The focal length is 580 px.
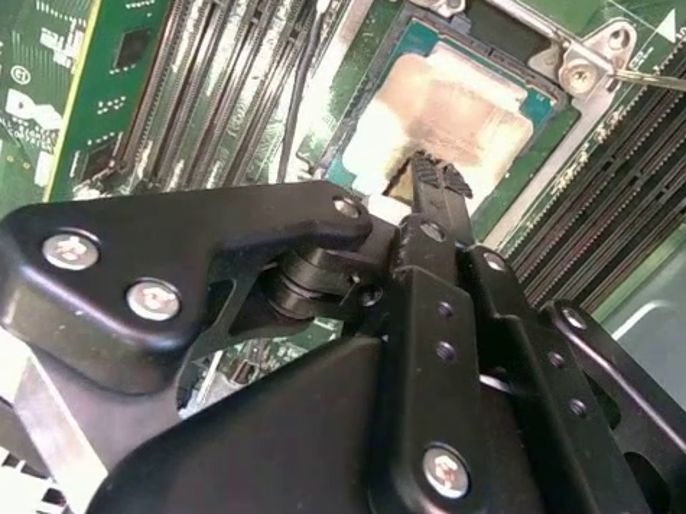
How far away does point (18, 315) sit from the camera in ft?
0.225

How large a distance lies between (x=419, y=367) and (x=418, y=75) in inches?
3.65

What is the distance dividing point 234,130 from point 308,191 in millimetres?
63

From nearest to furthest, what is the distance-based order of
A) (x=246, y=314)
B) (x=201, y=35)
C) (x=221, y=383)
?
(x=246, y=314) < (x=201, y=35) < (x=221, y=383)

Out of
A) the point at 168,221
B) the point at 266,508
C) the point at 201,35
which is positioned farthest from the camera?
the point at 201,35

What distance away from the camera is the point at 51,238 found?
0.237 feet

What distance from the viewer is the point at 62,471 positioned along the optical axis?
6.8 cm

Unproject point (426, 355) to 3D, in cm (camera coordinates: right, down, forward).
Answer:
(1.2, 1.3, 7.9)

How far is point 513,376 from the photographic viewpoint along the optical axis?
0.092 metres

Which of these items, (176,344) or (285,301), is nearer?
(176,344)

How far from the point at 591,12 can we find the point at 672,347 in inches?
4.06

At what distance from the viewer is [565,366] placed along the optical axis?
3.63 inches

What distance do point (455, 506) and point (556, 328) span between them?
6.3cm

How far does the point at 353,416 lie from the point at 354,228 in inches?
1.79

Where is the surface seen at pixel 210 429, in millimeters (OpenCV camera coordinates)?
(-14, 18, 63)

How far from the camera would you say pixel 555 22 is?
0.459 feet

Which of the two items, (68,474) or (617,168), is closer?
(68,474)

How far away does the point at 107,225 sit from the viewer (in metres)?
0.079

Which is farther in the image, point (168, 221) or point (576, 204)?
point (576, 204)

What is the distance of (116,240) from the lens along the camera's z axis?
0.254 ft

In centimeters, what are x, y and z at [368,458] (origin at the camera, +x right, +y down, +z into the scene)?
(0.3, 2.3, 6.7)

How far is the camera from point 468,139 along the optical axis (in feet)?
0.504

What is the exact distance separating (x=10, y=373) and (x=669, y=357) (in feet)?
0.560
